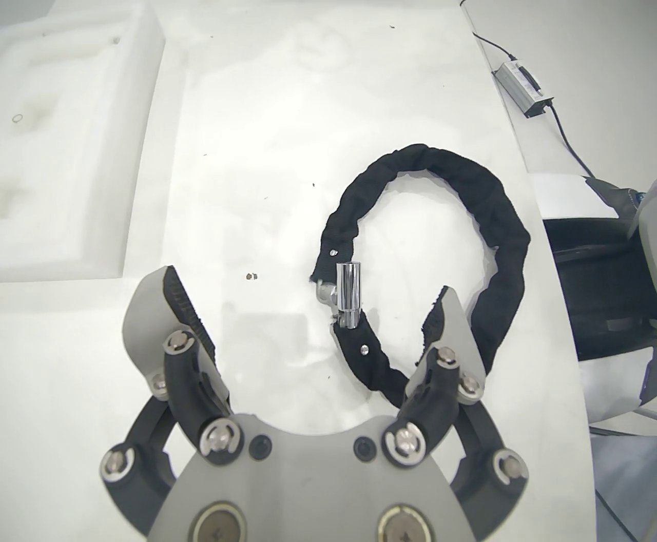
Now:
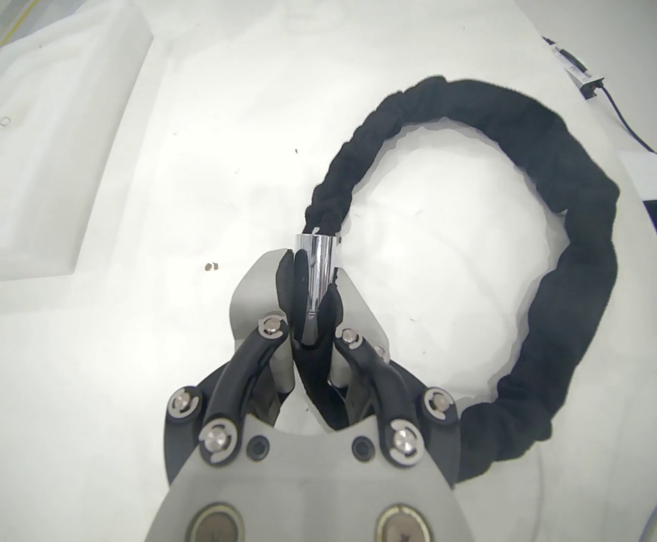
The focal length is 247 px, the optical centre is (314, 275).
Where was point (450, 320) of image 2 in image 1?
[420, 317]
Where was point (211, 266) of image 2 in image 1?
[251, 276]
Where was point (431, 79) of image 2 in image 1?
[418, 145]
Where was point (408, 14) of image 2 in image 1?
[401, 64]
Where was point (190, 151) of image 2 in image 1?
[221, 172]
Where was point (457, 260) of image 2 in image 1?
[426, 277]
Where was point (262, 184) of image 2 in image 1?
[287, 209]
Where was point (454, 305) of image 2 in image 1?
[422, 307]
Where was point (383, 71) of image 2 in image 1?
[380, 120]
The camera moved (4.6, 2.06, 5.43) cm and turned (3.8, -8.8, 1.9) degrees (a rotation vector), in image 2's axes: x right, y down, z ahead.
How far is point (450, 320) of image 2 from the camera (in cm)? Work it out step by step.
Match in image 1: (420, 317)
Lens distortion: small
Corrected for the turn = (420, 317) rotated by (-3.8, 8.8, -1.9) degrees = (472, 334)
Parallax in x = 472 - 450 = 22 px
Pixels from centre = 472 - 314 = 158 px
Depth = (focal length * move right - pixels from centre * move ahead) / parallax = (247 * 4.6 - 158 * 5.43) / 22 = (1136.2 - 857.94) / 22 = 278.26 / 22 = 12.6 cm
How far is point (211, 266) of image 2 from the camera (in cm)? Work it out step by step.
Match in image 1: (251, 276)
Lens distortion: small
Corrected for the turn = (251, 276) rotated by (-3.8, 8.8, -1.9) degrees = (290, 294)
Parallax in x = 290 - 211 = 79 px
Pixels from centre = 290 - 314 = -24 px
Depth = (focal length * move right - pixels from centre * move ahead) / parallax = (247 * 4.6 - (-24) * 5.43) / 79 = (1136.2 - (-130.32)) / 79 = 1266.52 / 79 = 16.0 cm
